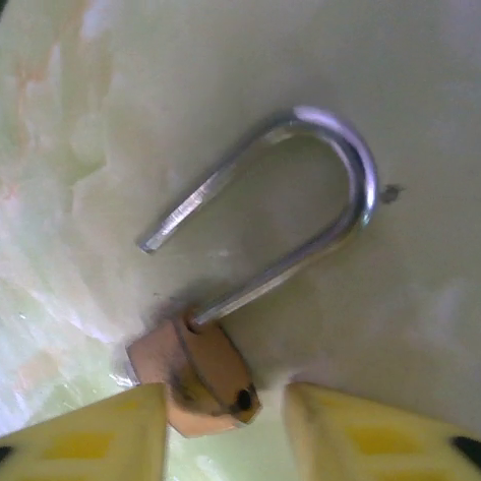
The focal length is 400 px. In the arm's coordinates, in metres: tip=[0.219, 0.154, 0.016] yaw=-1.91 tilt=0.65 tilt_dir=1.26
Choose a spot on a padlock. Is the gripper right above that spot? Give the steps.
Padlock: at (197, 371)
Where the gripper would land: (233, 399)
Offset right in the picture ≈ -0.007 m
Offset up in the picture ≈ 0.008 m
Picture right, in the arm's axes = (cos(yaw), sin(yaw)) = (cos(-1.91), sin(-1.91)) = (-0.333, -0.943)
Picture up, in the arm's axes = (-sin(yaw), cos(yaw)) = (0.943, -0.333)
Move = offset right * picture right + offset up * picture up = -0.007 * (-0.333, -0.943) + 0.008 * (0.943, -0.333) = (0.010, 0.004) m
New position = tip + move = (0.219, 0.154) + (0.010, 0.004) = (0.229, 0.158) m
Length of the move = sqrt(0.010^2 + 0.004^2) = 0.011 m
Lined up (within 0.02 m)? 0.011 < 0.02, so yes
